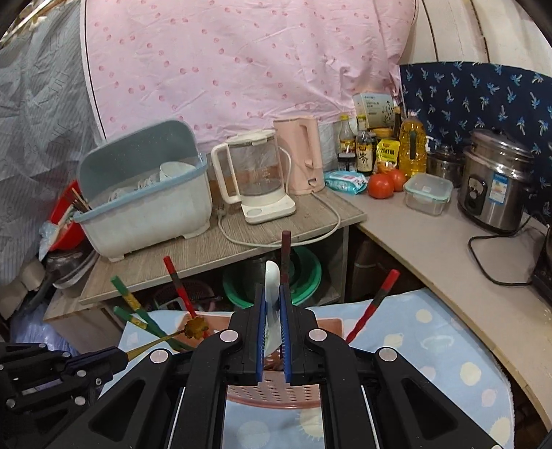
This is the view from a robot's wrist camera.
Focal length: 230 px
### In the actual world, the surface at (257,161) is how far from the basket located at (272,392), in cm? Round it.
Roughly 52 centimeters.

### What's the distance to the surface at (257,161) from the camera position, in cm? Round it.
Maybe 58 centimeters.

### Depth check: which is nearer the camera, the basket located at (272,392) or the surface at (126,139)?
The basket located at (272,392) is closest.

### What's the camera's distance to the surface at (455,266), in cm? Round it.
I'd estimate 37 centimeters.

